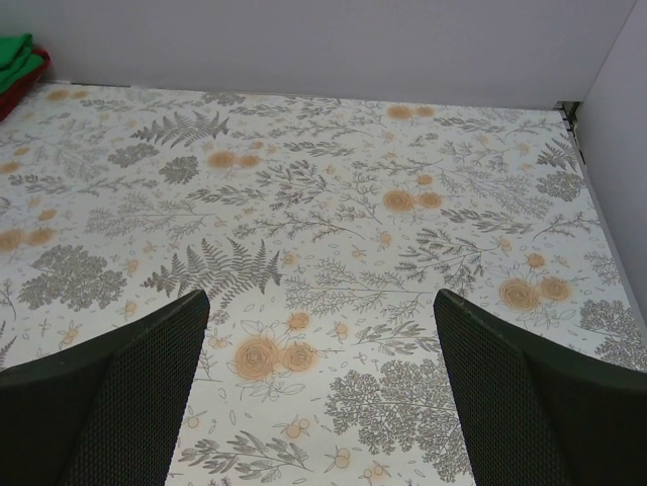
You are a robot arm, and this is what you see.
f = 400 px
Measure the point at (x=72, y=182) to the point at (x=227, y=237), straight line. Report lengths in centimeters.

Approximately 26.3 cm.

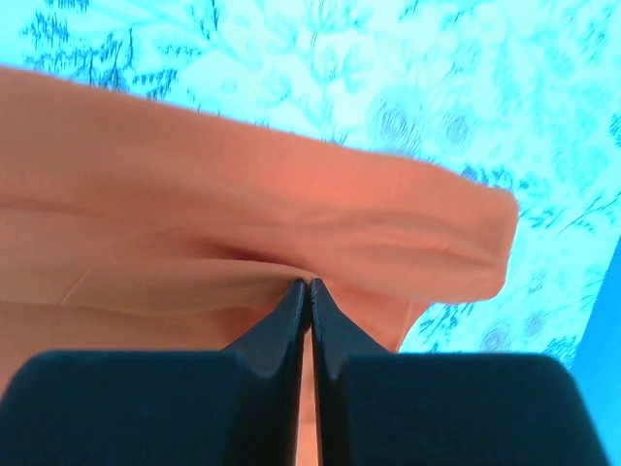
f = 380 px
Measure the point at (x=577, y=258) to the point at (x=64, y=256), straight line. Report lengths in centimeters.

Approximately 33.9 cm.

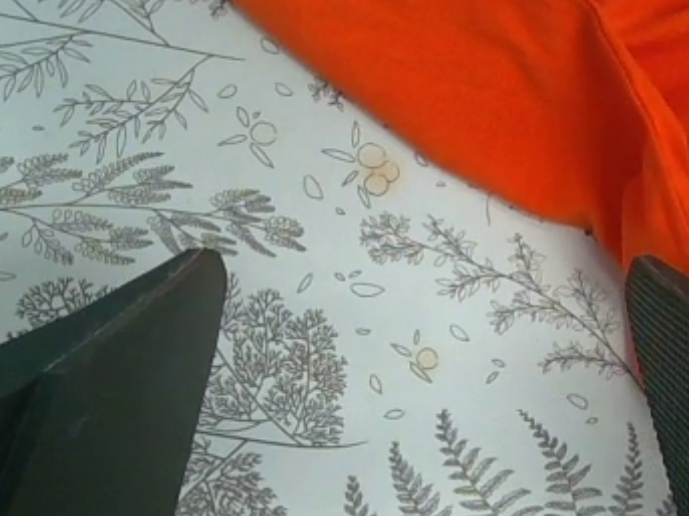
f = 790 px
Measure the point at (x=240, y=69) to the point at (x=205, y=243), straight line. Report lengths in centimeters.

Approximately 5.8 cm.

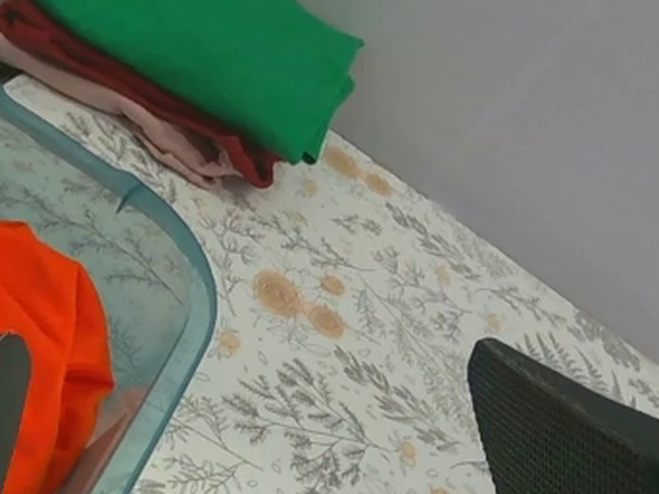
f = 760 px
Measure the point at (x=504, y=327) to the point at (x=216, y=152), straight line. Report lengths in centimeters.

Approximately 29.0 cm.

